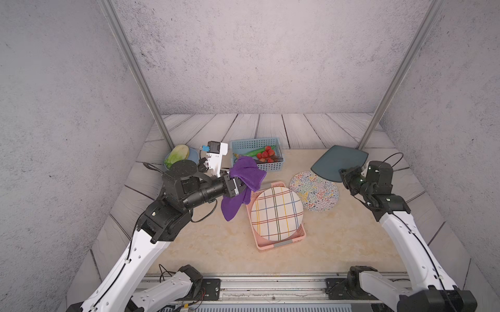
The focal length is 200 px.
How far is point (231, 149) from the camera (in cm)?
112.5
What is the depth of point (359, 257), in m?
0.829
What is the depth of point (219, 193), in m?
0.508
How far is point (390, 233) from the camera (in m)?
0.496
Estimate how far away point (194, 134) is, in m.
1.187
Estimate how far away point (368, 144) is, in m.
1.191
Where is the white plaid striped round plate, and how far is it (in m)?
(277, 213), 0.905 m
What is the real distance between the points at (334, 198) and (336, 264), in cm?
31.3
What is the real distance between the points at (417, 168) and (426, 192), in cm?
10.3
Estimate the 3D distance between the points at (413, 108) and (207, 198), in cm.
93.2
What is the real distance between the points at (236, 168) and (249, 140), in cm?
72.2
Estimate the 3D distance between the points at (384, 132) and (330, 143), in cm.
29.8
